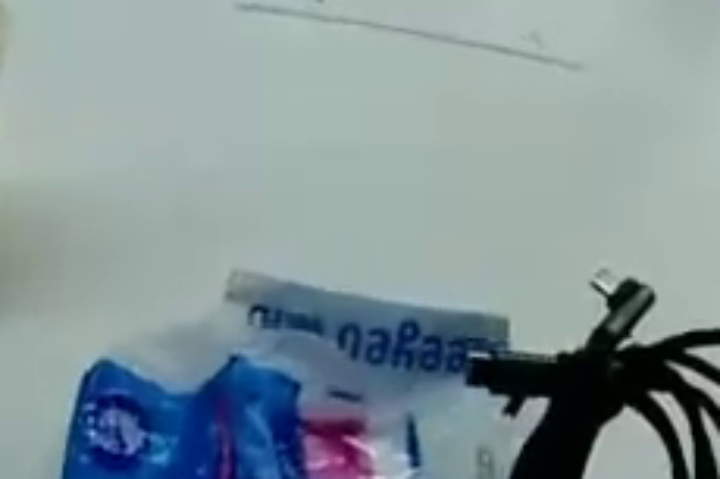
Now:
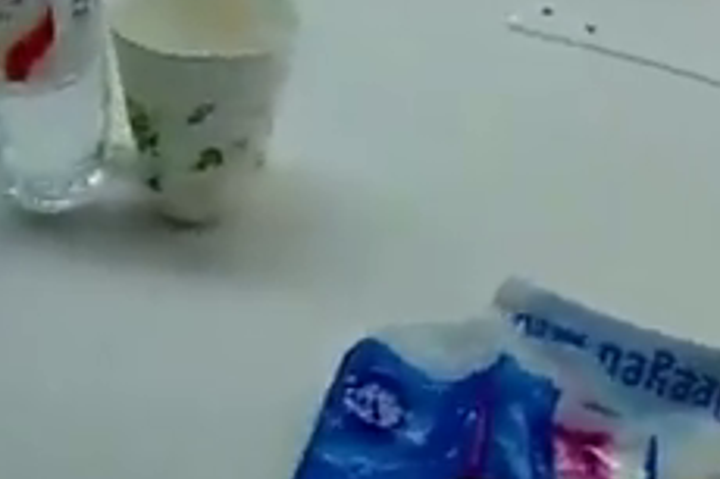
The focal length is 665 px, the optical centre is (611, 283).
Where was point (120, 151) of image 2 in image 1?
out of view
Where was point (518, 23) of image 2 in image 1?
[247, 2]
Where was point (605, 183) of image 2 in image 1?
[335, 155]
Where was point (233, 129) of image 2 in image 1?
out of view
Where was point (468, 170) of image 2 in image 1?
[192, 161]
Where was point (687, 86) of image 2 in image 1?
[418, 45]
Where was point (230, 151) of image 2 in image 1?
out of view
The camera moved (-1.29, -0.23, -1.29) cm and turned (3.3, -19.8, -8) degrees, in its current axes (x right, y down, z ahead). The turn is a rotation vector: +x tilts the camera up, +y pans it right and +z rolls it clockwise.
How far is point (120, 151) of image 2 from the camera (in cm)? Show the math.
In image 1: out of view, so can't triangulate
Depth by eye ≈ 23.0 cm
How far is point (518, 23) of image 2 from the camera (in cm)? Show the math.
In image 1: (247, 2)
Lens distortion: too large to triangulate
Depth by eye ≈ 43.2 cm
